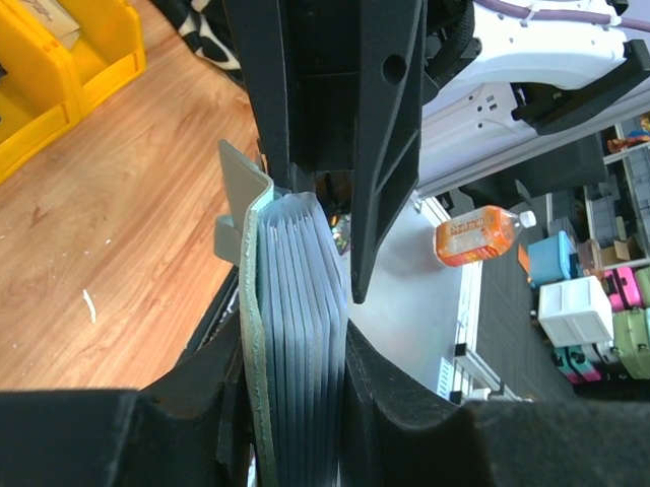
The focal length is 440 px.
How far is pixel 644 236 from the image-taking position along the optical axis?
163.30 inches

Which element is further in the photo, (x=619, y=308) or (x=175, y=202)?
(x=619, y=308)

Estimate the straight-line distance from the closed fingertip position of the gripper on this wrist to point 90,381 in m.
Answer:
0.349

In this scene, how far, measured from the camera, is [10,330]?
364 millimetres

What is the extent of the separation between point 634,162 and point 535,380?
2.577 meters

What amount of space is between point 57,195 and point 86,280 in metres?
0.091

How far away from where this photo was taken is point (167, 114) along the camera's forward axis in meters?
0.546

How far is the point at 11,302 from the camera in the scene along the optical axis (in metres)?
0.370

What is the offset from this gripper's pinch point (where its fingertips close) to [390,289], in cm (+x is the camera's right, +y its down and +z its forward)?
(12.8, 6.5, 66.5)

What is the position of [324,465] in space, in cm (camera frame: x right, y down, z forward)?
(0.0, 4.8, 9.4)

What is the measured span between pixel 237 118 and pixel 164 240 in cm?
23.6

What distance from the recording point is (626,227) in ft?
14.427

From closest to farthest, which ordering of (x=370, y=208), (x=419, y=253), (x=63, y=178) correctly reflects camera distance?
1. (x=370, y=208)
2. (x=63, y=178)
3. (x=419, y=253)

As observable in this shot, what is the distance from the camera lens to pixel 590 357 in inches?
150.15

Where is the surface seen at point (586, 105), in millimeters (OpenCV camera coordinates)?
(258, -137, 448)

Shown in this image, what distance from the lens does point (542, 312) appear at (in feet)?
12.172

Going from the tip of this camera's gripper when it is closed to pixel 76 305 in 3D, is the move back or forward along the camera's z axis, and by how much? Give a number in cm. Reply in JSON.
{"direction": "forward", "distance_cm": 26.1}

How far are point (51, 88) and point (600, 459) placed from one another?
502 millimetres

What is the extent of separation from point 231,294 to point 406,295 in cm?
40.9

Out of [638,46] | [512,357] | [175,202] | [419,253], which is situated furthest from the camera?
[512,357]

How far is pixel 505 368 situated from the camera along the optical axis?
3.175 m

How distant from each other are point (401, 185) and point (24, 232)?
0.374m

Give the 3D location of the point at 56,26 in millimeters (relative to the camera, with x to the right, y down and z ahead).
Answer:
(-291, -235, 455)

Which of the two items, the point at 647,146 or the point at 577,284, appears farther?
the point at 647,146

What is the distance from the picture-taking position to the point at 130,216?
474mm

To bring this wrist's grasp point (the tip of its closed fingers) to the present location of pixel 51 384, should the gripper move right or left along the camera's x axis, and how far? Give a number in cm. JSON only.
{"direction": "left", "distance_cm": 23.7}

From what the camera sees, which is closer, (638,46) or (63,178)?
(638,46)
